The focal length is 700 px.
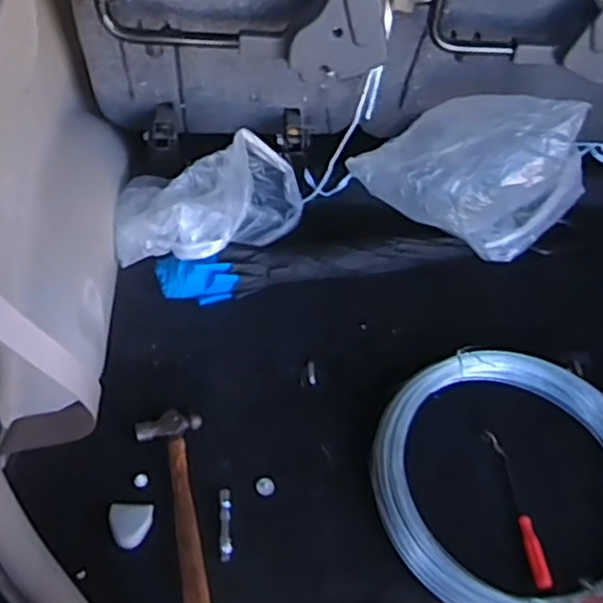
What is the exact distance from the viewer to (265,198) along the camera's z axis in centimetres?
134.3

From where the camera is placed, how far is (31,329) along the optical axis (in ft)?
2.511

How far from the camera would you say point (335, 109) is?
4.318 feet

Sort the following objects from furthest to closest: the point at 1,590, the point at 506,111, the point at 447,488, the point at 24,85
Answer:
the point at 506,111 > the point at 447,488 > the point at 24,85 > the point at 1,590

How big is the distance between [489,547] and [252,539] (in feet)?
1.104

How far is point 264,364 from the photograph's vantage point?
1.191 m

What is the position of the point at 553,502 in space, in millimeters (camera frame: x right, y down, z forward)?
(382, 304, 1079)

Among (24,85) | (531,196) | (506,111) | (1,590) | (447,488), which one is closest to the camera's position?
(1,590)

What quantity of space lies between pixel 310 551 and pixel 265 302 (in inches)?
17.45

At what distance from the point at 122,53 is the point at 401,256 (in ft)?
1.965

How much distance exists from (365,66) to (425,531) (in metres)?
0.682

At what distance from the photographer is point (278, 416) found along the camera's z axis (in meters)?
1.114

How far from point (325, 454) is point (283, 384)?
142 mm

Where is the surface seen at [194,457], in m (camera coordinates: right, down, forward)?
(-0.156, 0.227, 1.042)

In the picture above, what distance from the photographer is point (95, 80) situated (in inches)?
47.88

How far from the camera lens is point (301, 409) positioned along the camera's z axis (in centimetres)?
113.3

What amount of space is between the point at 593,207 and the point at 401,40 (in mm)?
700

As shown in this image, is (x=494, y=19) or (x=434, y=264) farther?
(x=434, y=264)

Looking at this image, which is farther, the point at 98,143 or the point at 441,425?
the point at 98,143

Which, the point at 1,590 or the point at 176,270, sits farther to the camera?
the point at 176,270

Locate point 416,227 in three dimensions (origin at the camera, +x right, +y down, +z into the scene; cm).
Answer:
(21.5, -13.9, 129.1)

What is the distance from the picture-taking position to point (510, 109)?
1149mm

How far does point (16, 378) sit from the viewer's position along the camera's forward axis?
994 mm
